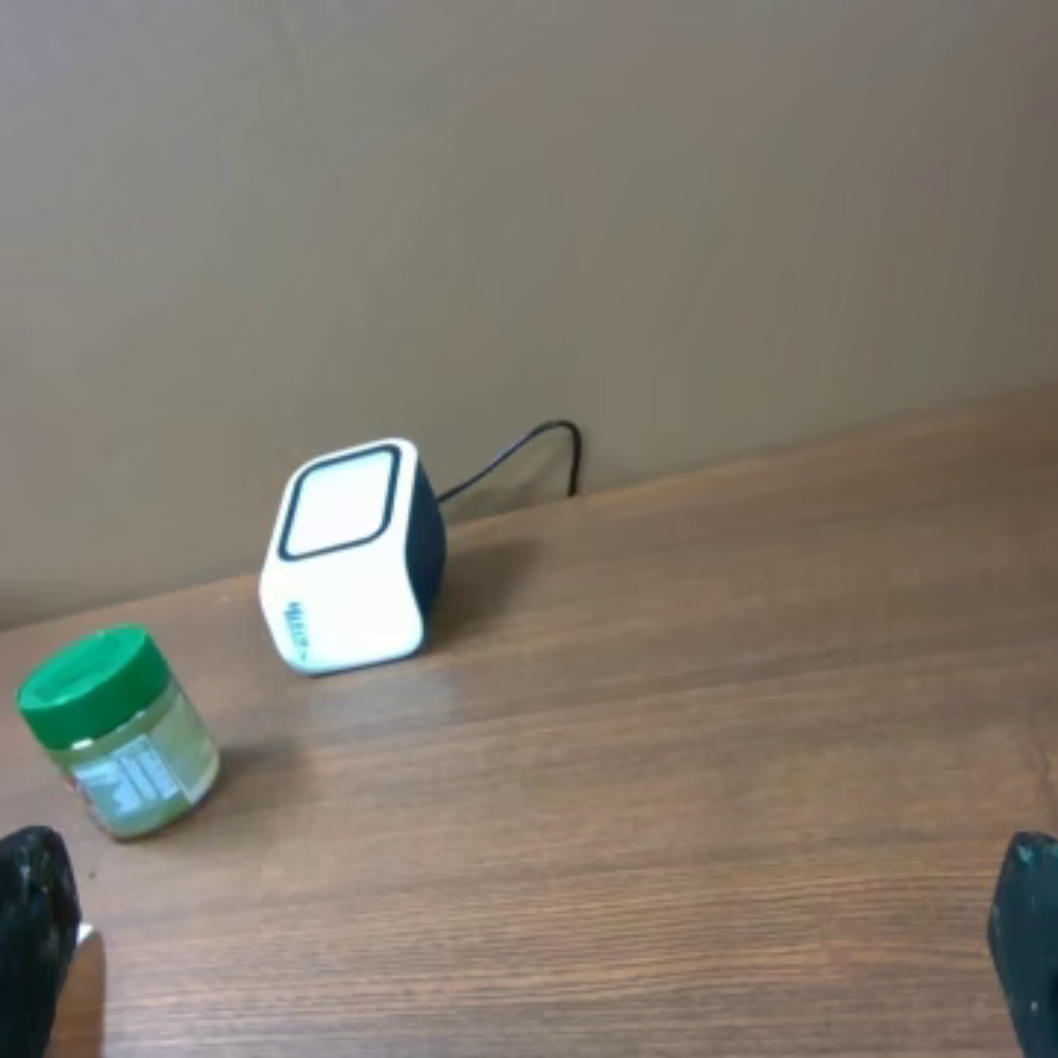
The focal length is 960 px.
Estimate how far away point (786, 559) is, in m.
0.491
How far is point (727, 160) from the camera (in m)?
0.542
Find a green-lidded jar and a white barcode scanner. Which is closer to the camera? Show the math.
Green-lidded jar: at (104, 703), depth: about 42.5 cm
White barcode scanner: at (357, 542), depth: about 52.3 cm
Compare the depths: 42.5 < 52.3
Closer: green-lidded jar
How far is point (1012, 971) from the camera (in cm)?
9.1
